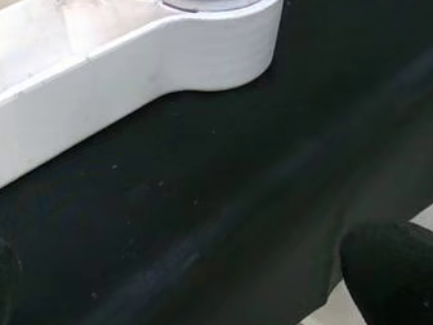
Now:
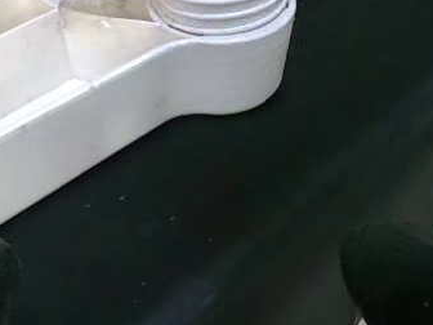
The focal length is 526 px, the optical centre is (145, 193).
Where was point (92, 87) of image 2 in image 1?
[87, 57]
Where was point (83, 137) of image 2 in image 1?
[78, 107]
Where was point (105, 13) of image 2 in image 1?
out of view
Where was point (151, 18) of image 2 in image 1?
out of view
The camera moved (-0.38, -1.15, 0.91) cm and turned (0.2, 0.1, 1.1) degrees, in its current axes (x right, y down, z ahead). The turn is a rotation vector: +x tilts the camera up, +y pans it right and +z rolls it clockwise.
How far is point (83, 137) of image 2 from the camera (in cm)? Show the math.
Same point in image 1: (78, 107)
Lens distortion: small
With the camera's turn undone = (78, 107) rotated by (-0.2, -0.1, -1.1) degrees = (75, 110)
Shift in y = 110 - 137 = -27 px
Pixels from centre = 110 - 193 = -83 px
Depth = (focal length * move down - pixels from centre * move ahead) / shift = (526 * (-1.15) - (-83) * 0.91) / (-27) = (-604.9 - (-75.53)) / (-27) = -529.37 / (-27) = 19.6 cm
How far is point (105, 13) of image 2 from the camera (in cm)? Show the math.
Same point in image 1: out of view, so can't triangulate
Depth ≈ 21.6 cm
